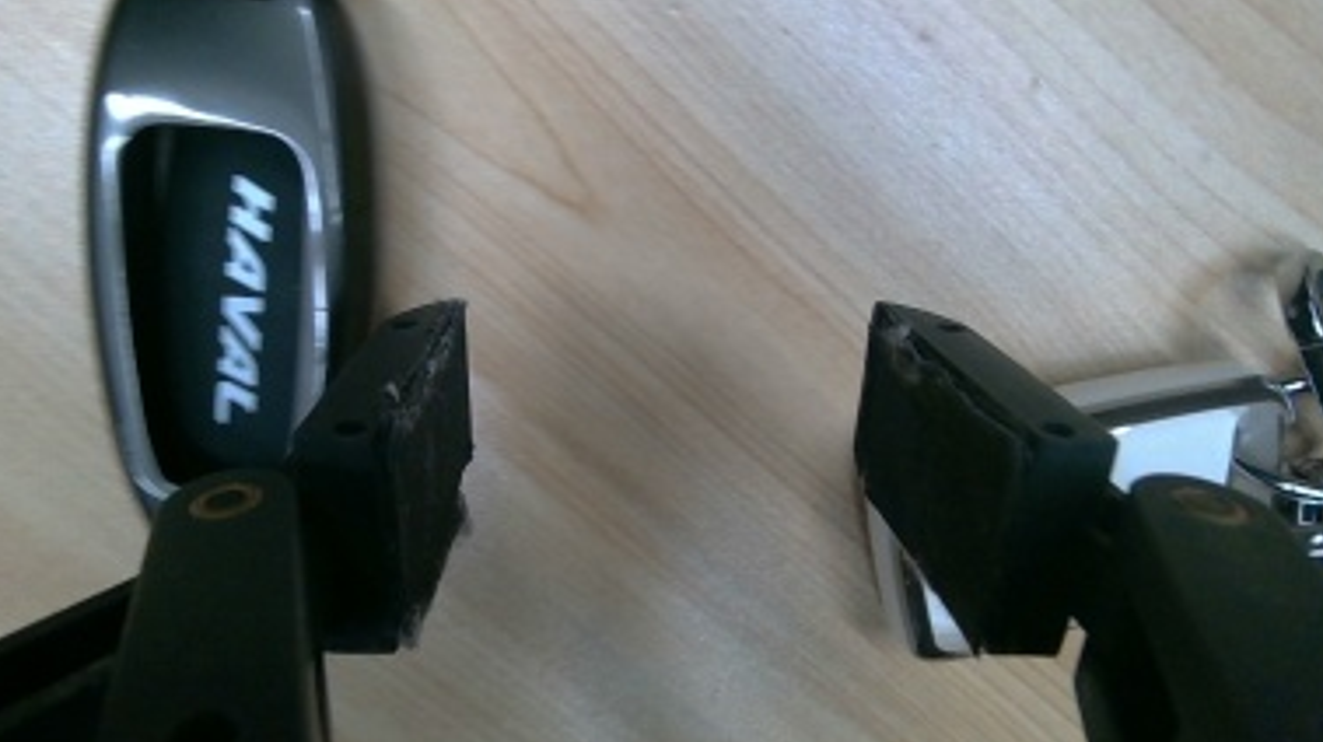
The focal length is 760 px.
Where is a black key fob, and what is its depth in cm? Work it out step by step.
Location: (232, 267)
Edge pixels: (91, 235), (370, 224)
Apparent size = √((370 − 91)² + (235 − 224)²) = 279 px
Actual size ≈ 3.8 cm
Depth = focal length × actual size ÷ apparent size = 760 × 3.8 ÷ 279 = 10.4 cm
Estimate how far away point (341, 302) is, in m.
0.113
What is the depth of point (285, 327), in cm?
11.5
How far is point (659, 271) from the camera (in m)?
0.127
